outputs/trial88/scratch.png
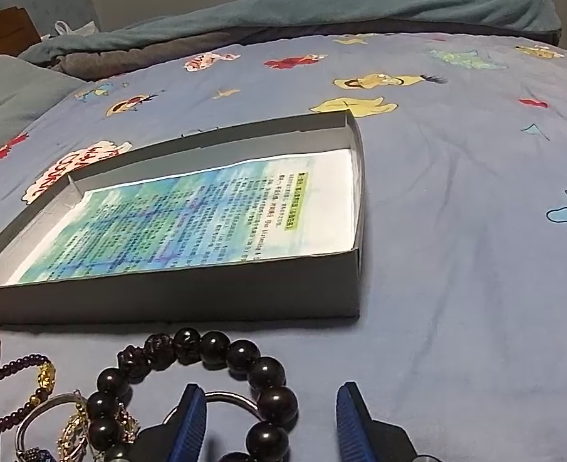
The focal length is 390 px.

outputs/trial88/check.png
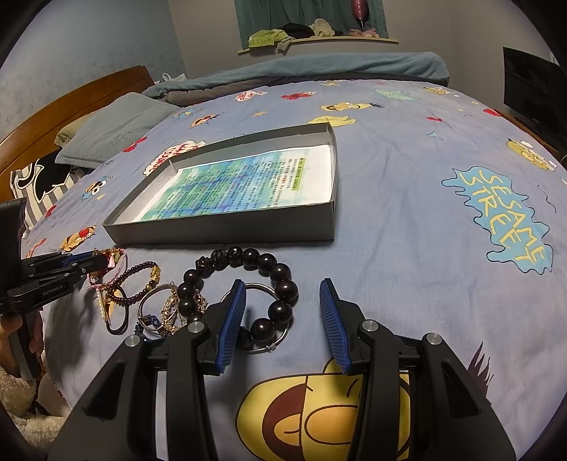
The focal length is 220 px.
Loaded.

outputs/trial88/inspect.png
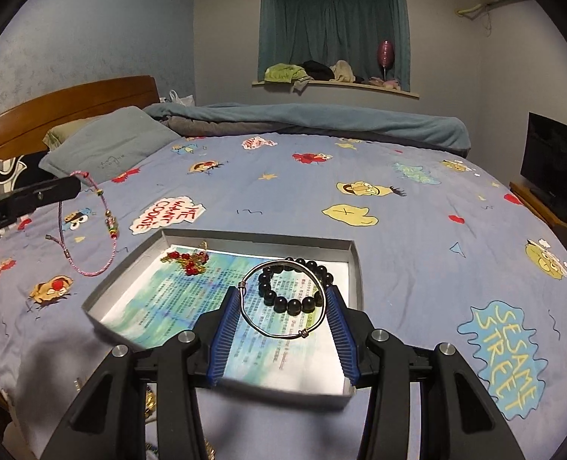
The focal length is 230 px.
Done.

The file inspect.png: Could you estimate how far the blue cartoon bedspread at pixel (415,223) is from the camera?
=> The scene depth at the blue cartoon bedspread at pixel (415,223) is 0.365 metres.
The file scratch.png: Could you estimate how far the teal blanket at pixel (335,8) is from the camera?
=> The teal blanket at pixel (335,8) lies at roughly 1.022 metres from the camera.
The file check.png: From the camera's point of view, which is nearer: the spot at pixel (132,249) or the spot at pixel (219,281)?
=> Of the spot at pixel (132,249) and the spot at pixel (219,281), the shallower in depth is the spot at pixel (219,281).
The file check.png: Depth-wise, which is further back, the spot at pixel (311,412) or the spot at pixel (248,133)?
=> Of the spot at pixel (311,412) and the spot at pixel (248,133), the one with the larger depth is the spot at pixel (248,133).
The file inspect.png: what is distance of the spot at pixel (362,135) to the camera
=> Relative to the camera, the spot at pixel (362,135) sits at a depth of 0.988 metres.
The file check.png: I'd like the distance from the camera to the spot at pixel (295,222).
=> The depth of the spot at pixel (295,222) is 0.157 metres.
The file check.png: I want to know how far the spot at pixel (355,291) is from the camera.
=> Looking through the camera, the spot at pixel (355,291) is about 0.130 metres away.
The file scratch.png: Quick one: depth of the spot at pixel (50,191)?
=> The spot at pixel (50,191) lies at roughly 0.343 metres from the camera.
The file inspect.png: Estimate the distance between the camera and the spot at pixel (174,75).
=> The estimated depth of the spot at pixel (174,75) from the camera is 1.639 metres.
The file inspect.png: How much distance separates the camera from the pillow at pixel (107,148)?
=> Relative to the camera, the pillow at pixel (107,148) sits at a depth of 0.733 metres.
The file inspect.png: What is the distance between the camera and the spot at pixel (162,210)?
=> Along the camera's viewing axis, the spot at pixel (162,210) is 0.448 metres out.
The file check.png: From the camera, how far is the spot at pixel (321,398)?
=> Along the camera's viewing axis, the spot at pixel (321,398) is 0.094 metres out.
